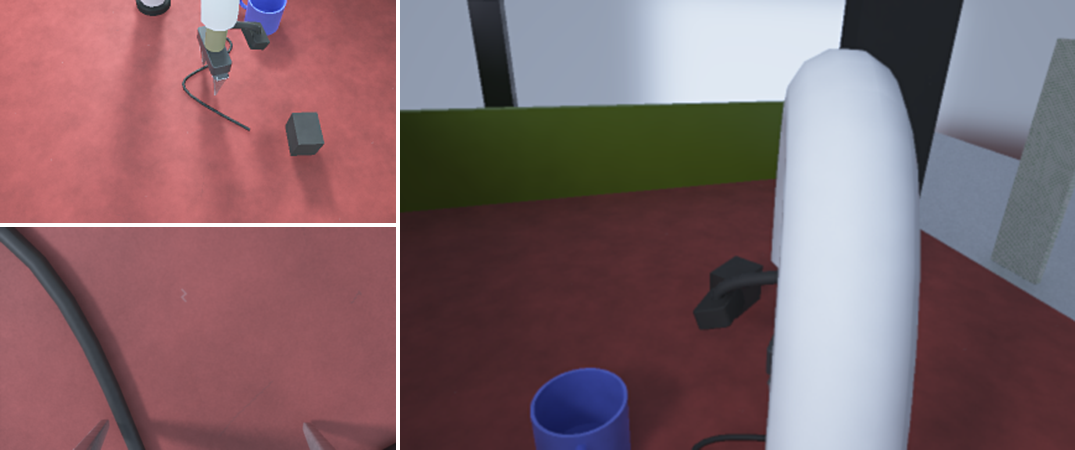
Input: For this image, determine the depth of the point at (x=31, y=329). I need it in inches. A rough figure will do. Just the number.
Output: 5
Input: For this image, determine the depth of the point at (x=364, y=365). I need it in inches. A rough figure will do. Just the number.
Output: 5
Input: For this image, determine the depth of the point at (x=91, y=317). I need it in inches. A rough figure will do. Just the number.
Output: 5
